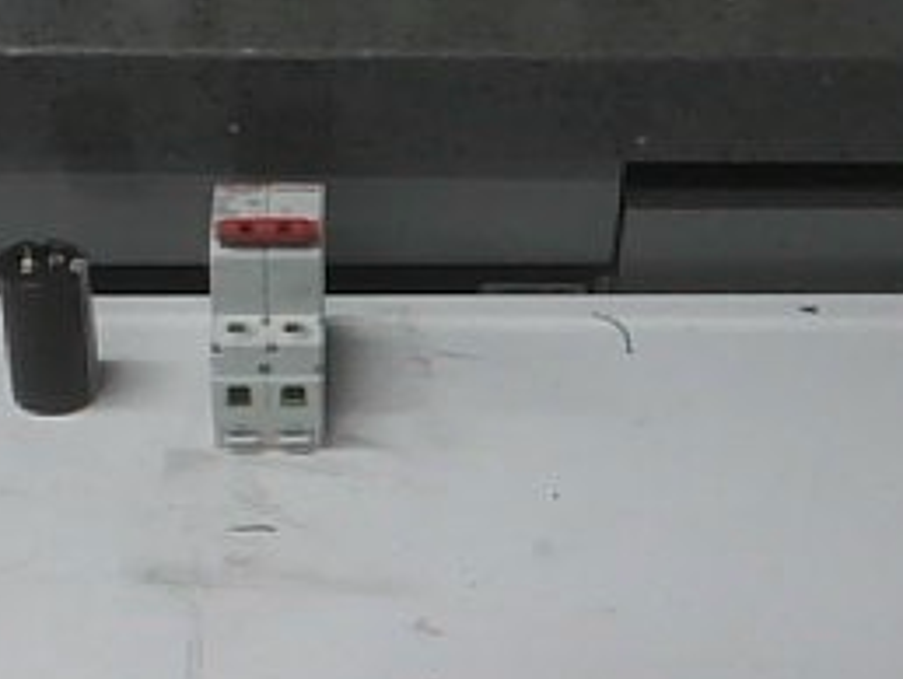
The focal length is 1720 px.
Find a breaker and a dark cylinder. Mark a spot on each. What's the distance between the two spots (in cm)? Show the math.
Breaker: pixel (271, 229), depth: about 52.5 cm
Dark cylinder: pixel (43, 274), depth: about 54.4 cm
Gap across the image: about 7.3 cm
Depth gap = 54.4 - 52.5 = 1.9 cm
Straight-line distance = sqrt(gap across the image^2 + depth gap^2) = sqrt(7.3^2 + 1.9^2) = 7.5 cm
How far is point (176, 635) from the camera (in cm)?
48.9
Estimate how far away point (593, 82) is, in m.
0.569
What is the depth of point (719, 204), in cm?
61.8
